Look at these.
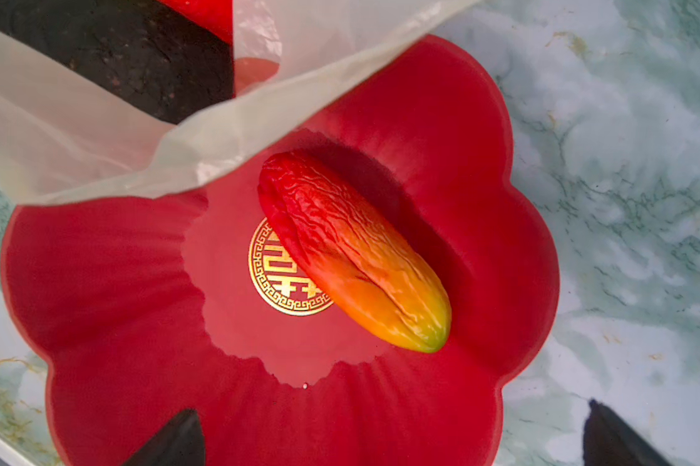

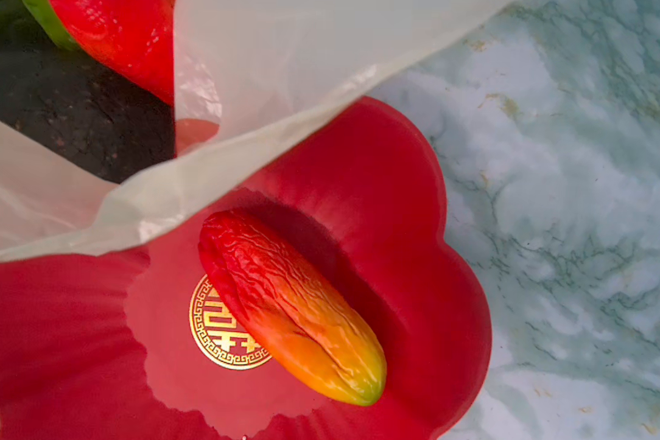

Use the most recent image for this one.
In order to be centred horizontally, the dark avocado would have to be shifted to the right.
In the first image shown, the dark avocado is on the left.
